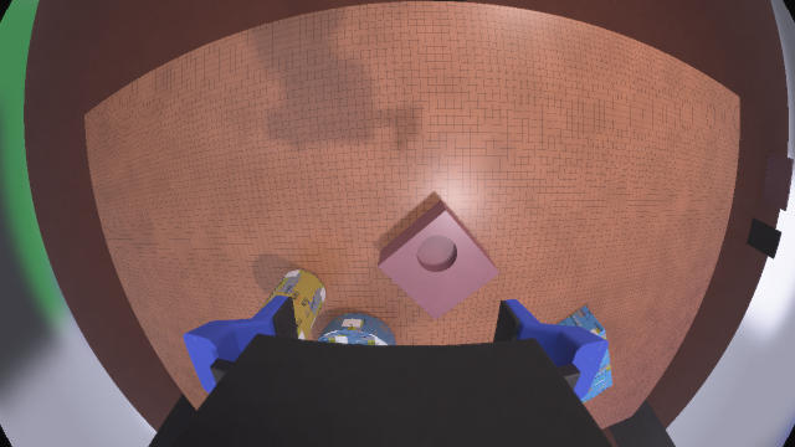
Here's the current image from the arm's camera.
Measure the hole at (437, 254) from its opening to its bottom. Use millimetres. 13 mm
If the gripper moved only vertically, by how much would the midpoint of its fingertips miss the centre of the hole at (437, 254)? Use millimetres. 65 mm
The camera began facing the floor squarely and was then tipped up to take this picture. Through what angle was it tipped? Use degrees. 19 degrees
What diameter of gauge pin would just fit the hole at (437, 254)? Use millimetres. 45 mm
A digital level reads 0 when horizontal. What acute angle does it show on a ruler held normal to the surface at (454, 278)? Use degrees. 90 degrees
